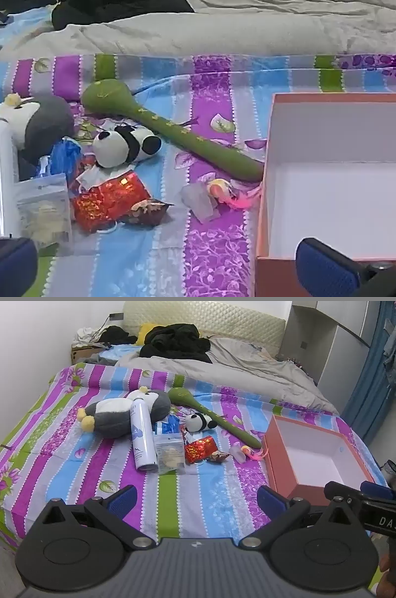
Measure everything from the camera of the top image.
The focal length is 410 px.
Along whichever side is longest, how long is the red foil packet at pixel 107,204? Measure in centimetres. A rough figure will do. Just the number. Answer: 11
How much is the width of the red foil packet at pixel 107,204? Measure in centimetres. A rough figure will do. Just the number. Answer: 5
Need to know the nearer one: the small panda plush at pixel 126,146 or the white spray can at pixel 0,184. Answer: white spray can
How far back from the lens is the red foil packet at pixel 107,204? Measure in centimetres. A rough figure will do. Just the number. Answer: 54
